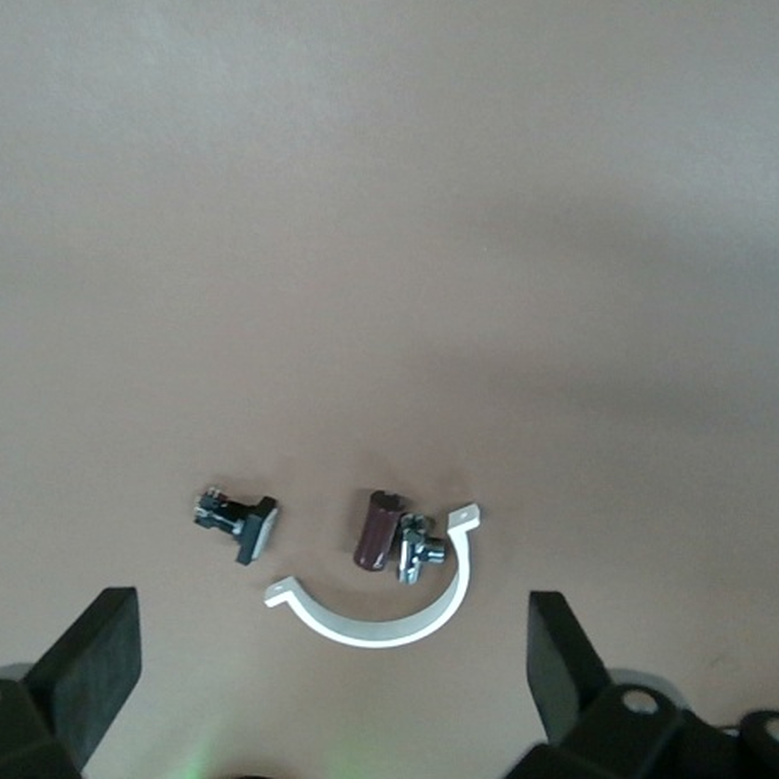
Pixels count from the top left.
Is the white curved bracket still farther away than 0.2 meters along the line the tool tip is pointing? Yep
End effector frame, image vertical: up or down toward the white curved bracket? Shift down, then it points at the white curved bracket.
